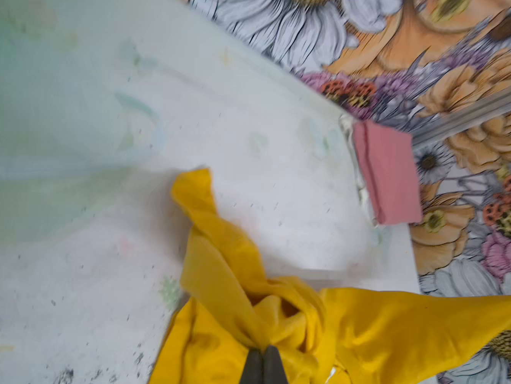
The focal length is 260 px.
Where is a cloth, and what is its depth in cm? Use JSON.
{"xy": [384, 148], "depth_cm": 60.8}
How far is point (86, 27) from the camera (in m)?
0.291
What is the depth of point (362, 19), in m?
0.460
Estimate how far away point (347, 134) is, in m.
0.611
